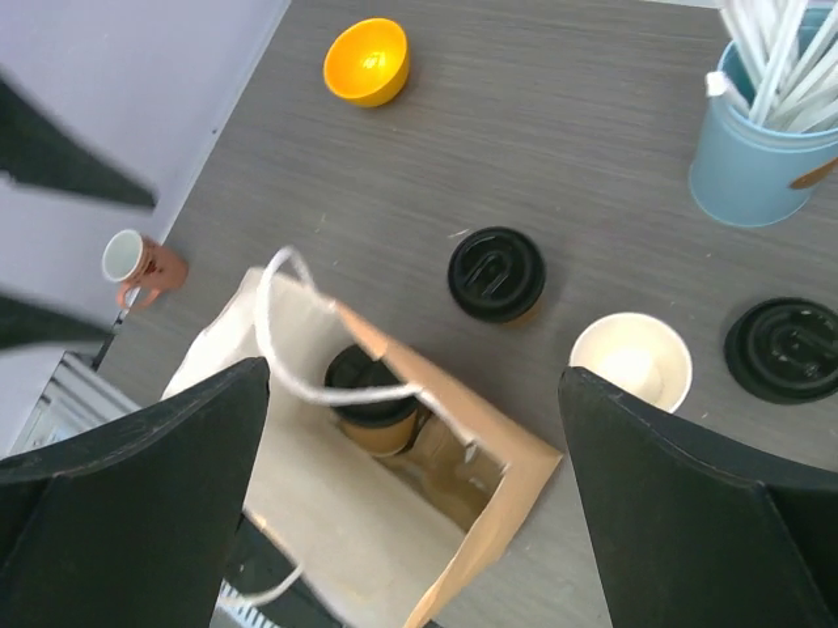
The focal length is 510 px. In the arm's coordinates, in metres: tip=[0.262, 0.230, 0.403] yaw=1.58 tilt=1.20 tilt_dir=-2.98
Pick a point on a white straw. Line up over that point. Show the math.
White straw: pixel (790, 25)
Where the gripper would land: (559, 443)
Error right in the picture ≈ 0.197 m
Error up in the picture ≈ 0.272 m
Picture right, in the arm's axes = (cos(yaw), sin(yaw)) = (cos(1.58), sin(1.58)) = (-0.009, 1.000)
Picture up, in the arm's axes = (-sin(yaw), cos(yaw)) = (-1.000, -0.009)
Move = error right × picture right + error up × picture up = 0.197 × (-0.009, 1.000) + 0.272 × (-1.000, -0.009) = (-0.274, 0.195) m
Target = tip + move = (0.262, 0.230) + (-0.274, 0.195) = (-0.012, 0.425) m
Length of the move = √((-0.274)² + 0.195²) = 0.336 m
Already lined up (within 0.02 m)? 0.336 ≥ 0.02, so no
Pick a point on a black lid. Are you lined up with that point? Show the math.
Black lid: pixel (495, 268)
Where the gripper would land: (559, 443)
Error right in the picture ≈ -0.033 m
Error up in the picture ≈ 0.145 m
Picture right, in the arm's axes = (cos(yaw), sin(yaw)) = (cos(1.58), sin(1.58)) = (-0.009, 1.000)
Picture up, in the arm's axes = (-sin(yaw), cos(yaw)) = (-1.000, -0.009)
Move = error right × picture right + error up × picture up = -0.033 × (-0.009, 1.000) + 0.145 × (-1.000, -0.009) = (-0.145, -0.034) m
Target = tip + move = (0.262, 0.230) + (-0.145, -0.034) = (0.117, 0.196) m
Length of the move = √((-0.145)² + (-0.034)²) = 0.149 m
Lined up (within 0.02 m)? 0.149 ≥ 0.02, so no
